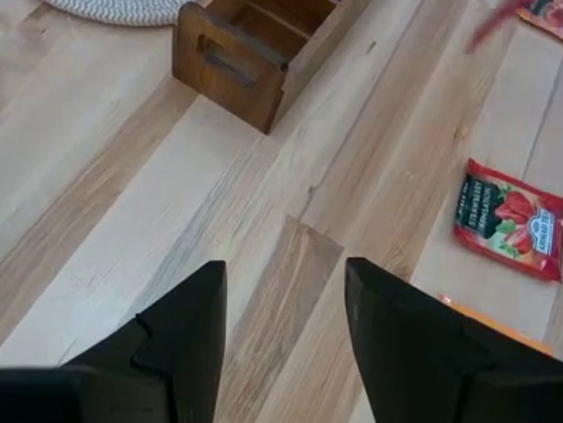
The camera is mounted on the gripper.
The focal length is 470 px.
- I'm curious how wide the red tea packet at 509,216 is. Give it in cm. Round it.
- 7 cm
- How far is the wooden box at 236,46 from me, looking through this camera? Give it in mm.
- 258 mm
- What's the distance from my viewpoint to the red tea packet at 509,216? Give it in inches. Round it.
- 12 in
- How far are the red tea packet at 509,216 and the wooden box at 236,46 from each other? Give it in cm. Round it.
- 21 cm
